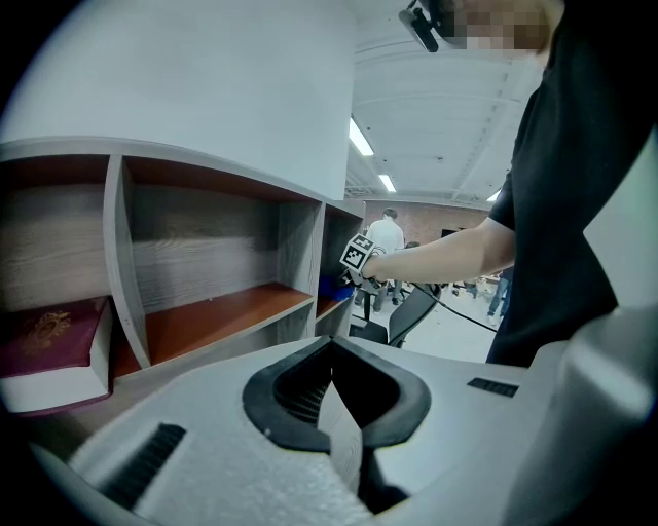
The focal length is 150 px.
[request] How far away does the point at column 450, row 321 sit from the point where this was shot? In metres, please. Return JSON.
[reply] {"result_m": 2.156}
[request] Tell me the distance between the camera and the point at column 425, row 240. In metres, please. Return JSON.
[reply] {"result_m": 4.244}
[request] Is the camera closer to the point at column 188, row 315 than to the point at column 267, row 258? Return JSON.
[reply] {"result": true}
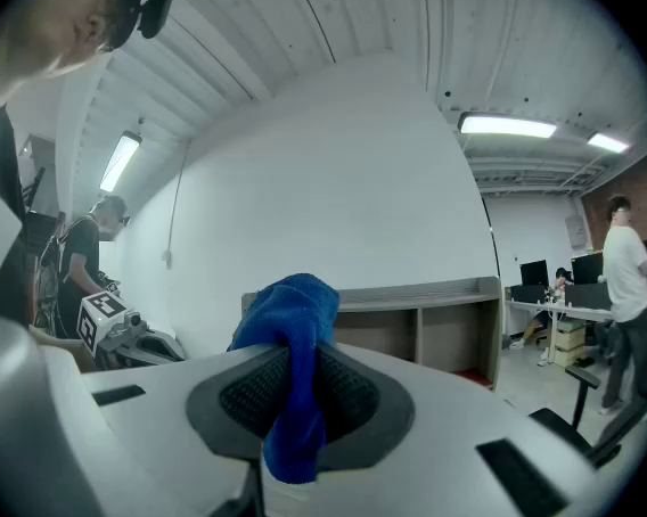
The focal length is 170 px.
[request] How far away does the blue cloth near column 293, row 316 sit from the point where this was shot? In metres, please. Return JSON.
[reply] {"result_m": 0.102}
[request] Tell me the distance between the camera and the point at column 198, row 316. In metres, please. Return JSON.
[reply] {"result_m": 0.908}
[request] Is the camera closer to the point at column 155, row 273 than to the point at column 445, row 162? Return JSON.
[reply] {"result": false}
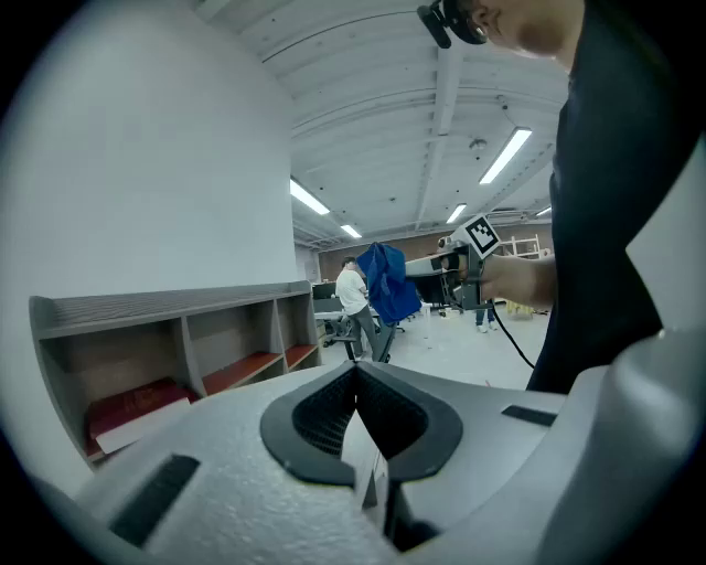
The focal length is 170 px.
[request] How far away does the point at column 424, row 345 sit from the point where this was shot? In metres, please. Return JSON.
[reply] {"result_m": 2.729}
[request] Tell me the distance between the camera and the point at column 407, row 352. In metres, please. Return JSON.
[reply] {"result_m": 2.607}
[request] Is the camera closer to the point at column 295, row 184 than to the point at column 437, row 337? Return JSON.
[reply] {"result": true}
